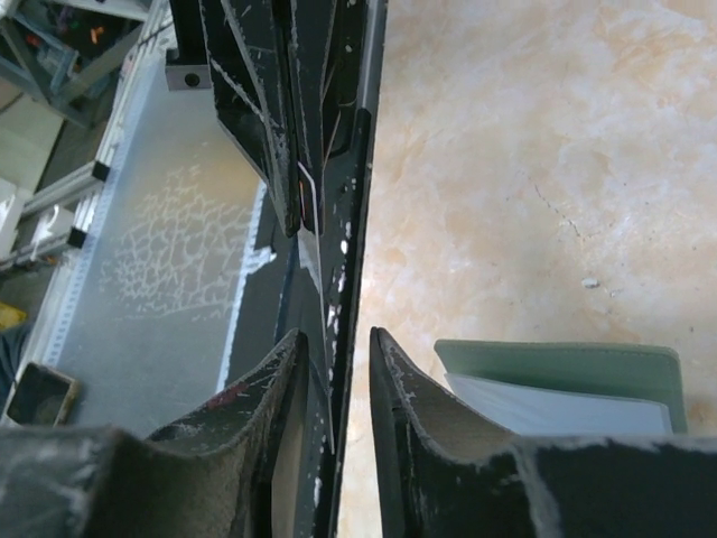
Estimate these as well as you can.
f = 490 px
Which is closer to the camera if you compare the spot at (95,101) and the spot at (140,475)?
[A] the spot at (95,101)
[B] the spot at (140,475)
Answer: B
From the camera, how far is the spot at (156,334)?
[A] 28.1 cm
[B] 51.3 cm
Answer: B
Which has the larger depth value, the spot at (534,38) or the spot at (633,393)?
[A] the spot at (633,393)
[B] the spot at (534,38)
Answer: B
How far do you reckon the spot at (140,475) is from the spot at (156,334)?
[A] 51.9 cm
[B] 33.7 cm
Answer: A
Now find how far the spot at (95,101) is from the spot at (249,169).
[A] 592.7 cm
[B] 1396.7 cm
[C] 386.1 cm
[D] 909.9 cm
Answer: C
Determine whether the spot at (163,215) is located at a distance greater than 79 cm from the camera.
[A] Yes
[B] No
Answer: B
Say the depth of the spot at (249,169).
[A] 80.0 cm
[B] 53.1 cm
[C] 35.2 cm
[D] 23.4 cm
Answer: B
